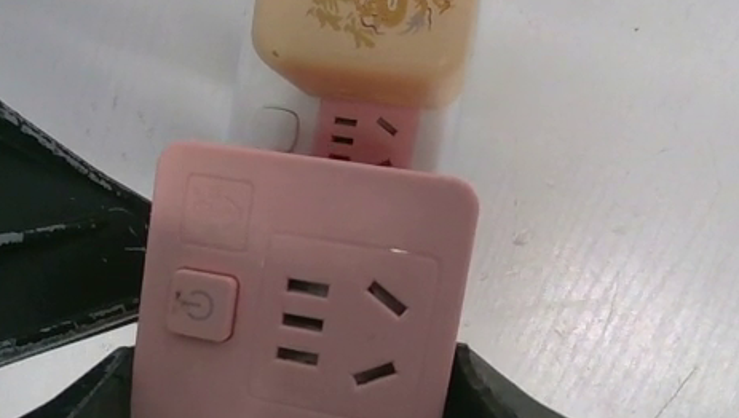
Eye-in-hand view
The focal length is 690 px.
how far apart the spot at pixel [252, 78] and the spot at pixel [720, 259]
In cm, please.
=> 17.2 centimetres
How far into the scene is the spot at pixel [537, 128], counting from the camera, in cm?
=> 25.3 centimetres
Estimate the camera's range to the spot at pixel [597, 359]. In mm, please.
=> 250 millimetres
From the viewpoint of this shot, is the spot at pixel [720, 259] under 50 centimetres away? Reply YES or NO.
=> YES
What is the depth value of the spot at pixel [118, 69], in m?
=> 0.277 metres
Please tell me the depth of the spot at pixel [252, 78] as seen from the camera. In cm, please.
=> 24.8 centimetres
